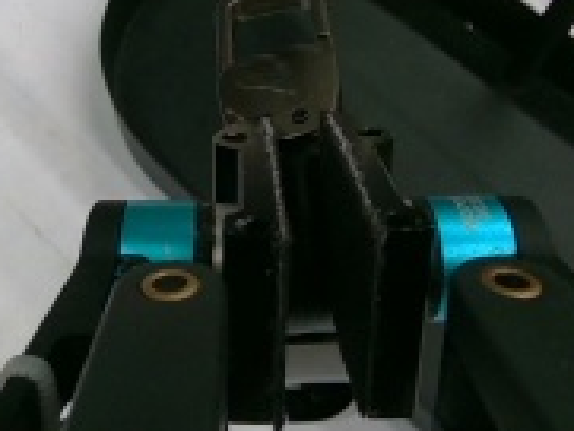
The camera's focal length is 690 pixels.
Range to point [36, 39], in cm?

29.0 cm

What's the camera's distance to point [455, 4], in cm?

30.5 cm

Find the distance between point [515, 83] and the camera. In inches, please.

11.7 in

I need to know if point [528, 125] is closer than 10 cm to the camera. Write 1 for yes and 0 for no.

0

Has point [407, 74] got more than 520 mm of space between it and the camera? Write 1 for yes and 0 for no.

0

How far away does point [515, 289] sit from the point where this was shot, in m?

0.073 m

